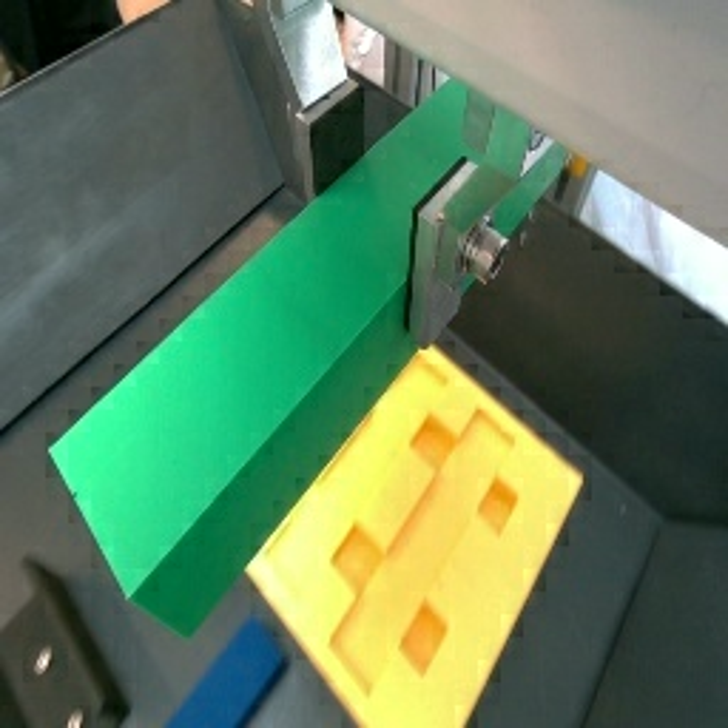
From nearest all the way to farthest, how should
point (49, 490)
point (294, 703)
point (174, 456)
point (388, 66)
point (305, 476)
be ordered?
point (174, 456) → point (305, 476) → point (294, 703) → point (49, 490) → point (388, 66)

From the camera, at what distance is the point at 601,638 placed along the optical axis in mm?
374

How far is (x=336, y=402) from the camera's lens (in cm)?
13.6

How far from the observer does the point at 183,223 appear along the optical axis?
0.546 meters

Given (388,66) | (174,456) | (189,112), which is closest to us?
(174,456)

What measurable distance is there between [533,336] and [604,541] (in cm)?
15.7

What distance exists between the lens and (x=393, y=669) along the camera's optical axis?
317mm

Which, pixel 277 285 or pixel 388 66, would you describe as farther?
pixel 388 66

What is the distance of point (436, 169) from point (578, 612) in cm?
34.9

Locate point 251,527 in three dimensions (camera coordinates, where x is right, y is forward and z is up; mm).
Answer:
(-30, 127, -35)

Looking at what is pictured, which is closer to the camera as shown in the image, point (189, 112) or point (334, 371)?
point (334, 371)

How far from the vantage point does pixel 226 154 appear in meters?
0.573

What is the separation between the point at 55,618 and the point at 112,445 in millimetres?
303

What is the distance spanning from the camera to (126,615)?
0.383m

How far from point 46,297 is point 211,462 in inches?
18.47

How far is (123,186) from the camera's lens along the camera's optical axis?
51.0cm

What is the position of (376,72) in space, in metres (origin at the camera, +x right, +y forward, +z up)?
(0.031, 0.646, 0.320)

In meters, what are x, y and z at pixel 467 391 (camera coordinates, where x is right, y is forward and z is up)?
(0.105, 0.416, -0.019)

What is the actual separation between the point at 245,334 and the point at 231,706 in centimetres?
27.9

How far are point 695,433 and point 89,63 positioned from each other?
66.1 cm

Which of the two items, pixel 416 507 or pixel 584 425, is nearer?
pixel 416 507

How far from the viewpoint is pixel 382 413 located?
16.46 inches

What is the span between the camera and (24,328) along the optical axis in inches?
18.19
